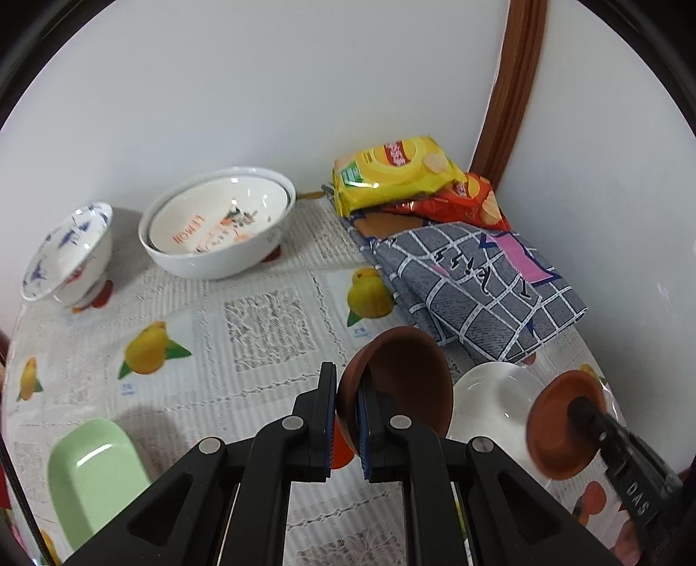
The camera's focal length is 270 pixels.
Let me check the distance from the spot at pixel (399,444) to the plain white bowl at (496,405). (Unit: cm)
A straight line from the spot at pixel (399,444) to the plain white bowl at (496,405) would be 20.9 cm long.

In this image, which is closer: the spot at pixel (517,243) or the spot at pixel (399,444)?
Of the spot at pixel (517,243) and the spot at pixel (399,444), the lower depth value goes to the spot at pixel (399,444).

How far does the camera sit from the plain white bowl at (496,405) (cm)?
Along the camera's viewing axis, the plain white bowl at (496,405) is 21.9 cm out.

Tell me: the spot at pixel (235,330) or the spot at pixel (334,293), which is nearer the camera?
For the spot at pixel (235,330) versus the spot at pixel (334,293), closer to the camera is the spot at pixel (235,330).

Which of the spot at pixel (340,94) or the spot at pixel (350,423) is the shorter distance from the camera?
The spot at pixel (340,94) and the spot at pixel (350,423) differ in depth, and the closer of them is the spot at pixel (350,423).

